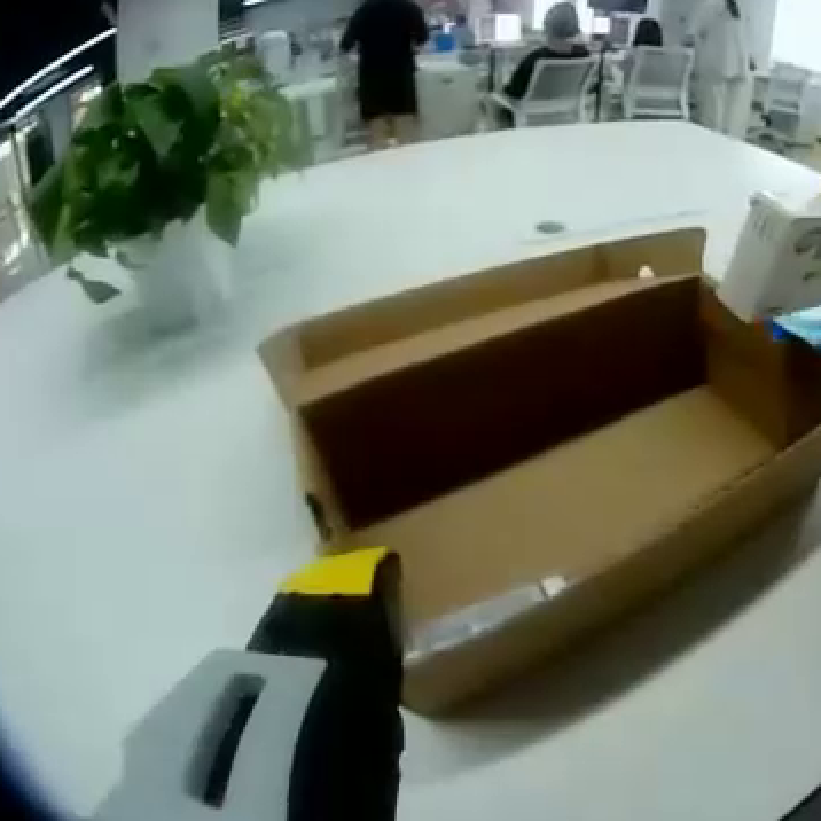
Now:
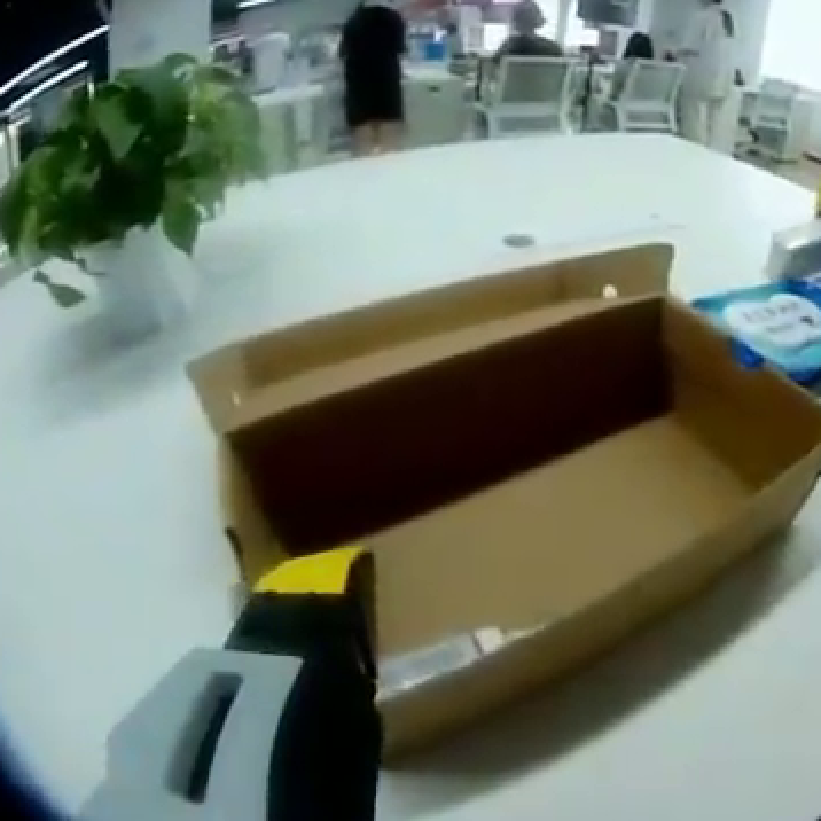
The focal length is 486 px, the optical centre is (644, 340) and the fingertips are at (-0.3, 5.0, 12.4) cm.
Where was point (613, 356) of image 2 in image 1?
[653, 332]
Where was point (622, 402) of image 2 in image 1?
[663, 374]
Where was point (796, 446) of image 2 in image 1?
out of view
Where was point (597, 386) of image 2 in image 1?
[639, 359]
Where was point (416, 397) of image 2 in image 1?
[478, 370]
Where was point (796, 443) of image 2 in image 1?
out of view
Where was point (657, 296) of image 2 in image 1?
[693, 276]
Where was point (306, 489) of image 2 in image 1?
[370, 461]
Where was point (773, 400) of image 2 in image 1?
[800, 370]
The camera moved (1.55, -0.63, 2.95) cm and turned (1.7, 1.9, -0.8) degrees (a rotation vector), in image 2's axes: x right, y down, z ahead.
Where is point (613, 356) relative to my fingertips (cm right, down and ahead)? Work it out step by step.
In image 1: (653, 332)
Lens distortion: small
Without the rotation = (653, 332) rotated by (-1.7, -1.9, 0.8) degrees = (637, 346)
Disparity in x = 637 − 613 = 24 px
Pixels from centre = 637 − 644 = -7 px
Depth = (focal length × move right − pixels from centre × move ahead) ÷ disparity = (486 × 1.55 − (-7) × 2.95) ÷ 24 = (753.3 − (-20.65)) ÷ 24 = 773.95 ÷ 24 = 32.2 cm
Right of the camera = (x − centre x) × depth ÷ focal length = (613 − 644) × 32.2 ÷ 486 = -2.1 cm
Down from the camera = (y − centre y) × depth ÷ focal length = (356 − 340) × 32.2 ÷ 486 = 1.1 cm
From the fingertips = (right, down, depth) − fingertips = (-2.1, 1.1, 32.2) − (-0.3, 5.0, 12.4) = (-1.8, -3.9, 19.8) cm
Between the fingers? no
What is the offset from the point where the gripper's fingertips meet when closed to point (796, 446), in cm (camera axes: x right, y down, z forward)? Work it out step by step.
In image 1: out of view, so can't triangulate
Depth ≈ 26.8 cm
Right of the camera ≈ 8.8 cm
Down from the camera ≈ 6.1 cm
From the fingertips = (right, down, depth) − fingertips = (8.8, 6.1, 26.8) − (-0.3, 5.0, 12.4) = (9.1, 1.1, 14.4) cm
Between the fingers? no
